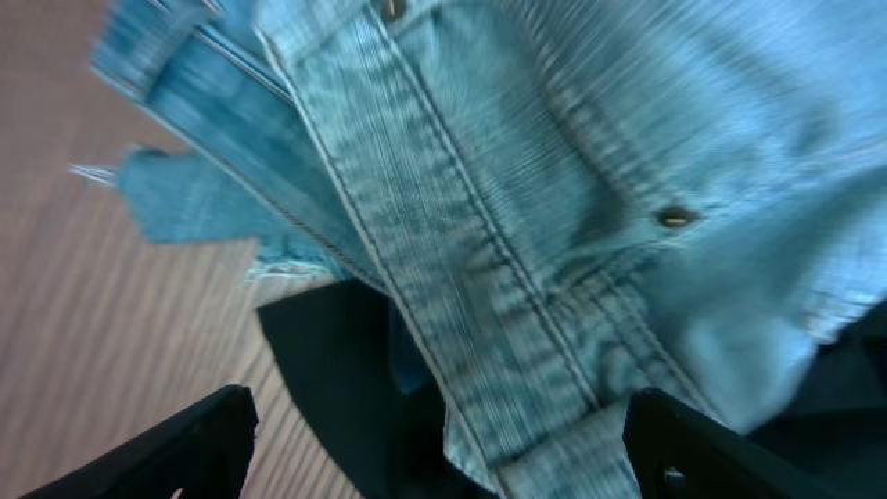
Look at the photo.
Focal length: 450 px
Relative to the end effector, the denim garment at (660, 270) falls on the right.
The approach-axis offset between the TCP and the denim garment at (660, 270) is 2 inches.
